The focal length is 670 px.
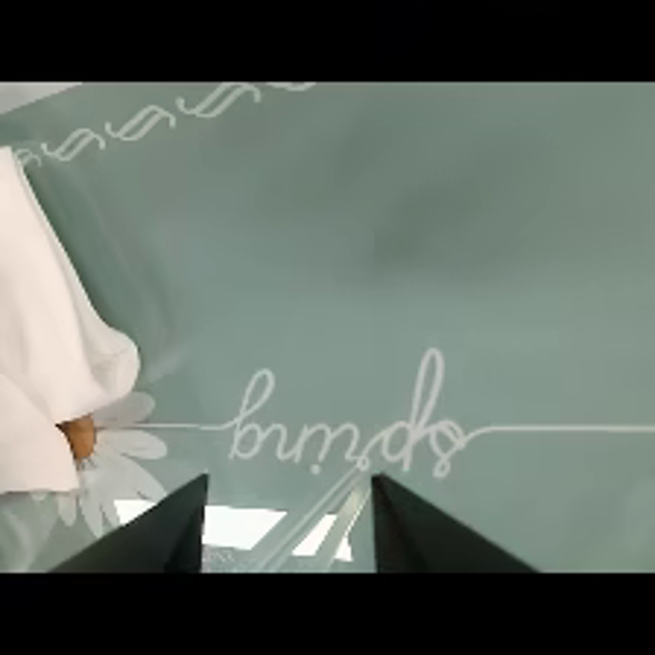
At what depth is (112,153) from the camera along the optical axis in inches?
10.22

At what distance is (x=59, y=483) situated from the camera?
34.4 centimetres

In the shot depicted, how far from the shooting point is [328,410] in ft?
0.827

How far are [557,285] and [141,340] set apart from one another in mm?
170

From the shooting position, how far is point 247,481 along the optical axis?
28.7 cm

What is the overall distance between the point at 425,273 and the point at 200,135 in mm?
94

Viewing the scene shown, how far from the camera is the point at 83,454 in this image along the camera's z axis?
1.108 feet

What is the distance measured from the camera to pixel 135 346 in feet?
0.960

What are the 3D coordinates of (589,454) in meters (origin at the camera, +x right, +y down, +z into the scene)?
(0.094, 0.028, 0.208)

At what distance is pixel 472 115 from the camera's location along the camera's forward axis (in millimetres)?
189

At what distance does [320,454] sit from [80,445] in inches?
5.42

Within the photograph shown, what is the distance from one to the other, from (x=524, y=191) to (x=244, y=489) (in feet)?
0.547

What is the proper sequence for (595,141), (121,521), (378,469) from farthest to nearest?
(121,521), (378,469), (595,141)

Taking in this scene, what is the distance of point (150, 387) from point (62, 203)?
8.6 cm

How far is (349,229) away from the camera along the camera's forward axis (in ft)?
0.727

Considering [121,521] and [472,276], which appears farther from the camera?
[121,521]

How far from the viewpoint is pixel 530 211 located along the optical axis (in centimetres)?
19.1

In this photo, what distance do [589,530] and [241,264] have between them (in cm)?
14.9

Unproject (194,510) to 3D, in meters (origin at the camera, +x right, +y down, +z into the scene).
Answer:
(-0.023, 0.037, 0.169)

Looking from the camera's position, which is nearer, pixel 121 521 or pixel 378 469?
pixel 378 469

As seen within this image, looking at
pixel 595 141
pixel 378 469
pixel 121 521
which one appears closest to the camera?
pixel 595 141

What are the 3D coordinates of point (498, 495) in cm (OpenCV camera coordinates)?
(7.3, 4.5, 22.8)
